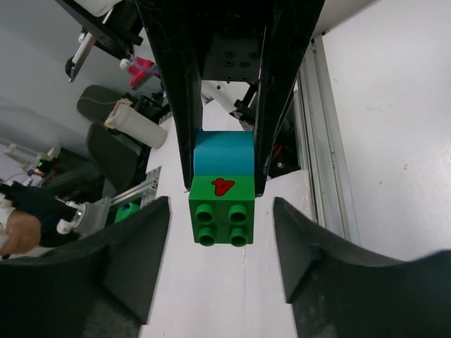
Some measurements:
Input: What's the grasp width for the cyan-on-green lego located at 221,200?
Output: 1.2 inches
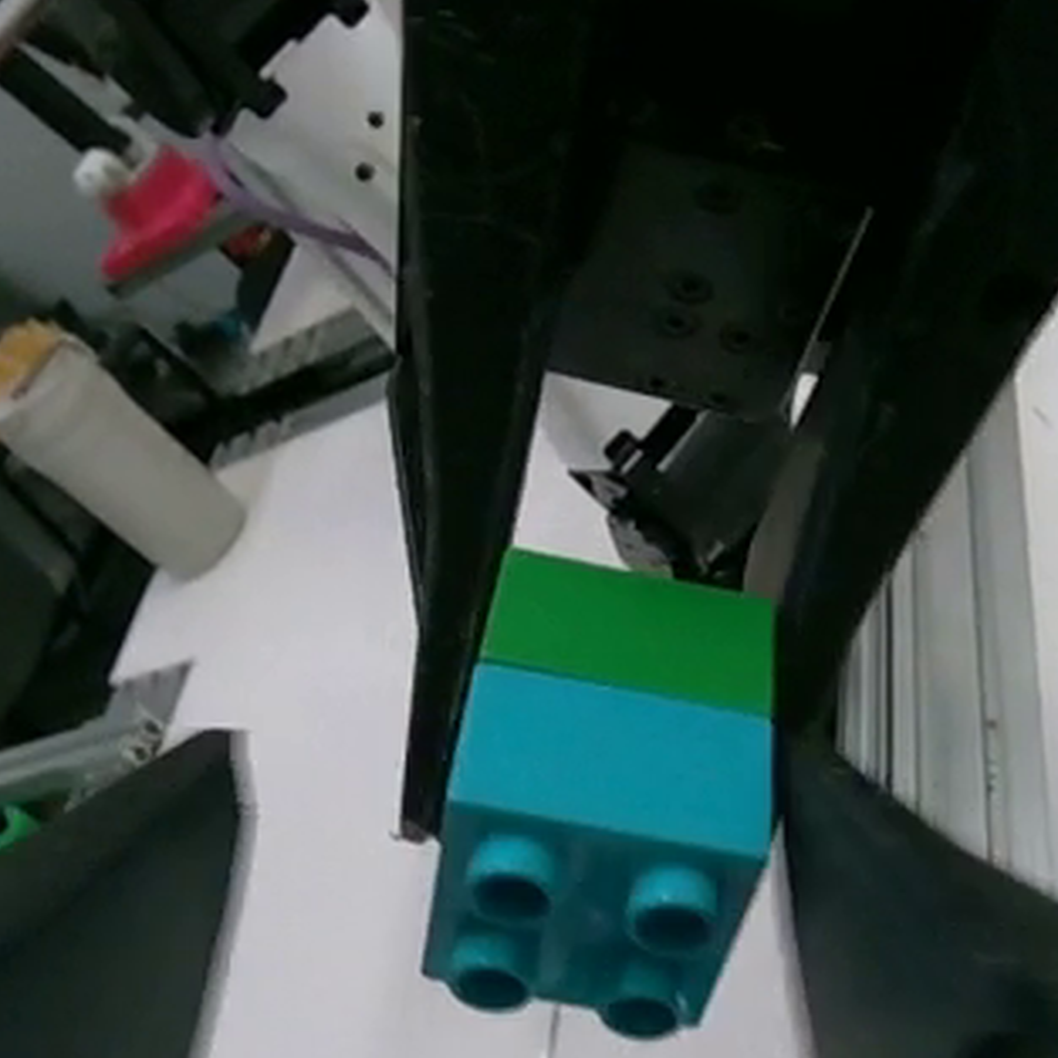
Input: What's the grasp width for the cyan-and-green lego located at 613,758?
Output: 1.2 inches
